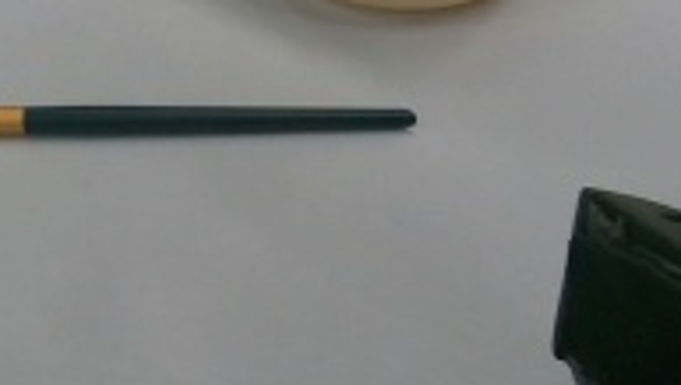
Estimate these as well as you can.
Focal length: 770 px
1. how far away is the point at (629, 340) from the camera in this shot
Give it in cm.
9.1 cm
2. Depth of the pen near (157, 121) from the viewer, in cm?
20.9 cm
3. Tell me the distance from the viewpoint to the point at (195, 330). Give it in cm.
17.3 cm
4. Please report the distance between the lens and the point at (284, 309). Give it in cm.
18.0 cm
5. Report the point-to-point distance between the pen near (157, 121) and the point at (347, 305). Give it in cm.
7.4 cm
6. How far off is the point at (269, 37) from whoever took this picture, in cm?
24.6 cm
